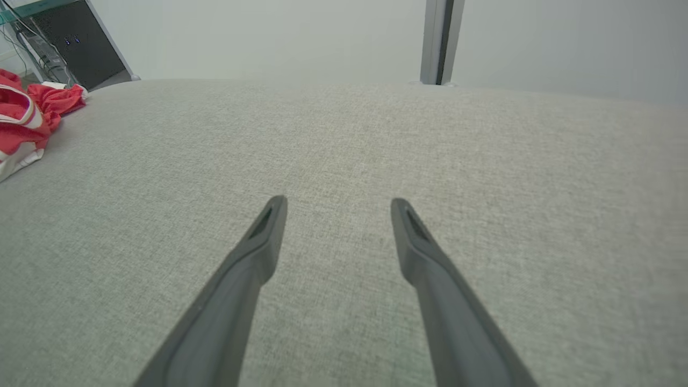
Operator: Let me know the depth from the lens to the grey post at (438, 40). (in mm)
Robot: About 510 mm from the camera.
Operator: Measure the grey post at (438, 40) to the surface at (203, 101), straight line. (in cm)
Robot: Around 44.6 cm, point to point.
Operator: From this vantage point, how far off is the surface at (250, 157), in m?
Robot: Somewhere near 0.215 m.
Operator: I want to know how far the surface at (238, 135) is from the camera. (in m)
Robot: The depth is 0.243 m.
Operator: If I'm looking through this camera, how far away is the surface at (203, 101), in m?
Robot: Estimated at 0.324 m.
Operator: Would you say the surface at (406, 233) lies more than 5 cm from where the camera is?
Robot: Yes
